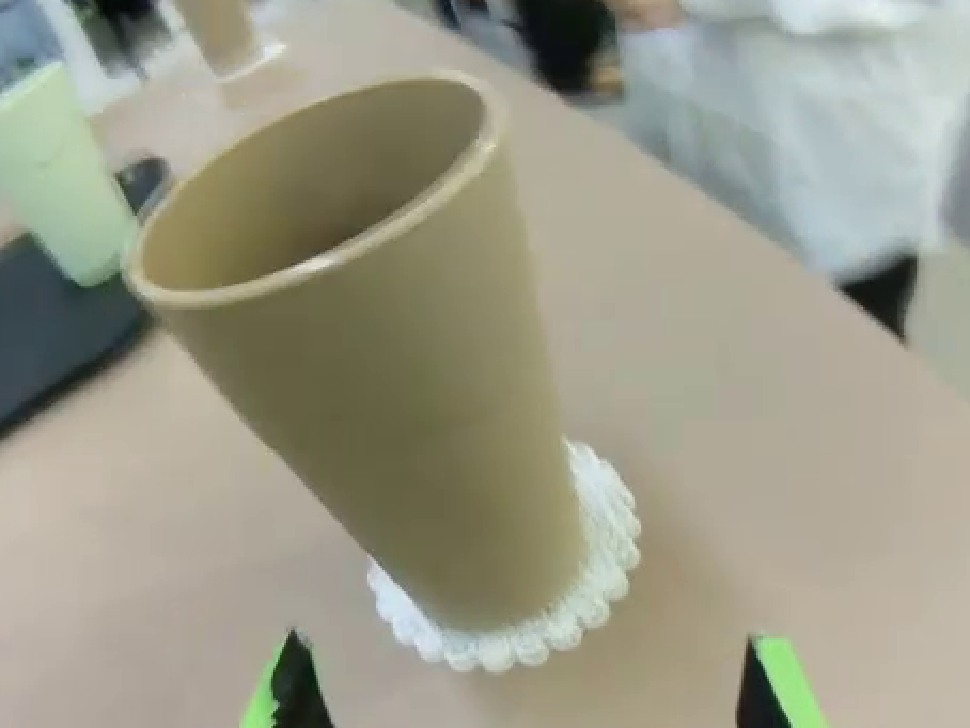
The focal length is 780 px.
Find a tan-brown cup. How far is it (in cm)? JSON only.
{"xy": [338, 270], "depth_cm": 12.6}
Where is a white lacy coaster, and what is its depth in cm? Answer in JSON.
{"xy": [609, 521], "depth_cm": 26.8}
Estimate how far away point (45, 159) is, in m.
0.427
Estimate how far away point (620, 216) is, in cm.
38.9
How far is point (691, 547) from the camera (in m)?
0.256
